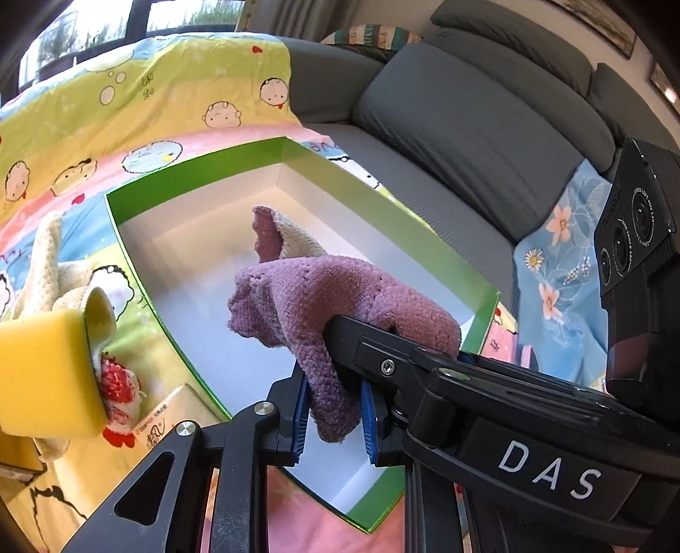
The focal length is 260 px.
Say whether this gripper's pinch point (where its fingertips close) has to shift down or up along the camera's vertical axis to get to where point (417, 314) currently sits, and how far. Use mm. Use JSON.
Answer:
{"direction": "up", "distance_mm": 26}

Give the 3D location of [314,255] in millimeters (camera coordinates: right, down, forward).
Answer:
(-11, -17, 122)

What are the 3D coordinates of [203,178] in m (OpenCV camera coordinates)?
(-0.125, -0.105, 0.205)

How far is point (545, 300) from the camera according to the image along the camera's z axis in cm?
42.8

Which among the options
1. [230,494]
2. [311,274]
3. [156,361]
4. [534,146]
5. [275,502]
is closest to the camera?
[230,494]

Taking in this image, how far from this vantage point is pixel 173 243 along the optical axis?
0.205m

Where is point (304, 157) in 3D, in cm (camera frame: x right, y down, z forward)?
(-3.5, -14.0, 24.7)

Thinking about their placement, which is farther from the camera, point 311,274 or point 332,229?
point 332,229

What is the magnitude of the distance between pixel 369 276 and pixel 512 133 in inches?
23.86

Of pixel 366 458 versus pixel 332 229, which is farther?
pixel 332 229

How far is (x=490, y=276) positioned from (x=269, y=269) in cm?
36.9

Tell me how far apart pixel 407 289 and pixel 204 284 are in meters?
0.165

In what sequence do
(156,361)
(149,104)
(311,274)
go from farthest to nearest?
(149,104), (156,361), (311,274)

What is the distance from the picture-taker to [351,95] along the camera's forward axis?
0.569 metres

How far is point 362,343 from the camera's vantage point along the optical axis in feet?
0.278

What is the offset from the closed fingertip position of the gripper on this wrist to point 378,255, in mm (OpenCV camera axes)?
(40, -69, 125)

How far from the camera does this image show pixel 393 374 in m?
0.073

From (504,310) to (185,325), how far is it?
0.369 meters

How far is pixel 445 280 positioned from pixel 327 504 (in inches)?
7.68

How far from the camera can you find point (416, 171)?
527mm

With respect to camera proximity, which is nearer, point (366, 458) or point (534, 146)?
point (366, 458)

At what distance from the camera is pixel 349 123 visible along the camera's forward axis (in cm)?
63.2

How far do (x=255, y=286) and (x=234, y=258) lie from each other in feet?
0.423

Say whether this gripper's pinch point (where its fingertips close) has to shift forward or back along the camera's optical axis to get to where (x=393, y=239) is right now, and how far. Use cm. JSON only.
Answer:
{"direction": "forward", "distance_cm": 10.3}

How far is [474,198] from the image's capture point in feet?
1.620

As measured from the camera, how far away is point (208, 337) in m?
0.172

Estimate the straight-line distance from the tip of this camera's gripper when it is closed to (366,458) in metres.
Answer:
0.083
